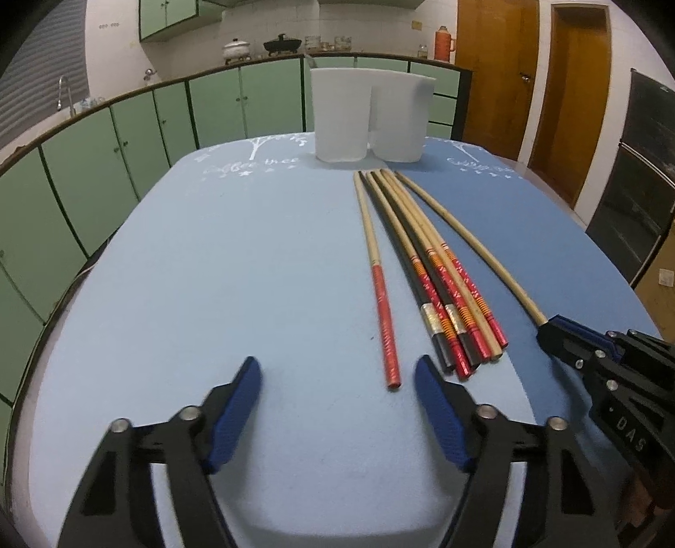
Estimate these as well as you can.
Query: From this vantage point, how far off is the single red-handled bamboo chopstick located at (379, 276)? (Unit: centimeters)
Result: 16.2
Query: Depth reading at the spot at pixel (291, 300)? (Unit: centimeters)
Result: 15.4
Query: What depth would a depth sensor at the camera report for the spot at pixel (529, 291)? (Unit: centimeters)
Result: 15.9
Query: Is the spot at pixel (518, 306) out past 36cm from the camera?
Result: nope
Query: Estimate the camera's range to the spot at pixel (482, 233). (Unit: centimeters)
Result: 20.8
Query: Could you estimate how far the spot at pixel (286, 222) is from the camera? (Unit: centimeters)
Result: 21.3
